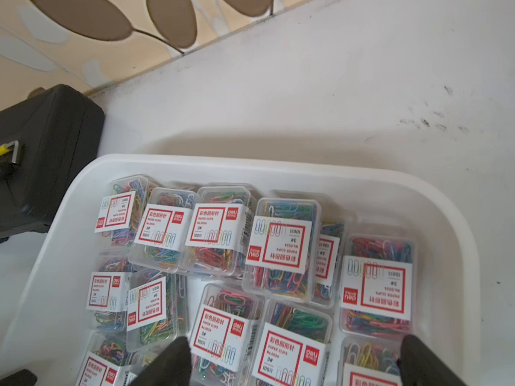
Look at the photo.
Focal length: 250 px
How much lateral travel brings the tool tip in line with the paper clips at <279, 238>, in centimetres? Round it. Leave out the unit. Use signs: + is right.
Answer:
-1
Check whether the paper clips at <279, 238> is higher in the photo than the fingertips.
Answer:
yes
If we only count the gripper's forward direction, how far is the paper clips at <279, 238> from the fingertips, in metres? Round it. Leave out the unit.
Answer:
0.11
